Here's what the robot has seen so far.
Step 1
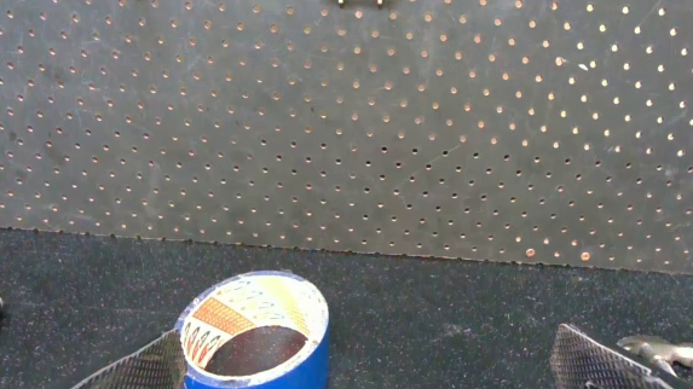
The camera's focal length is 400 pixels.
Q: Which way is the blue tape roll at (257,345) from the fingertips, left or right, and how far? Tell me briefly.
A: 8.2 centimeters to the left, approximately.
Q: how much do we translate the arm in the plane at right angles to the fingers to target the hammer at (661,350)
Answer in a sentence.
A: The offset is 20.3 centimeters to the right and 14.3 centimeters down.
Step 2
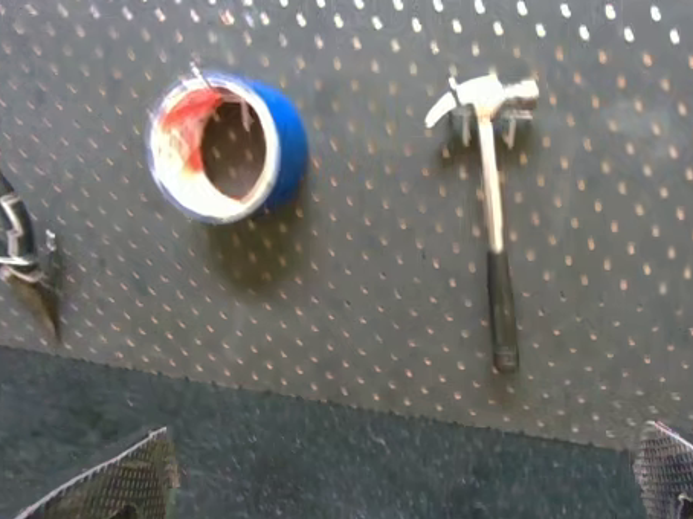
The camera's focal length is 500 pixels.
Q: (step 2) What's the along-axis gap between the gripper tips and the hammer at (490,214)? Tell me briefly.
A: 23.6 centimeters more.
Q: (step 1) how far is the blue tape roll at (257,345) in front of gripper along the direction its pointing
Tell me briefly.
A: The blue tape roll at (257,345) is 12.6 centimeters ahead.
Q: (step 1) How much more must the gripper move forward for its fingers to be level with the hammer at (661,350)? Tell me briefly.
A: About 12.7 centimeters, forward only.
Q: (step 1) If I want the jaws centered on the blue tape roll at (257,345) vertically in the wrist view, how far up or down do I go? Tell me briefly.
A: Moving 14.2 centimeters down aligns it.
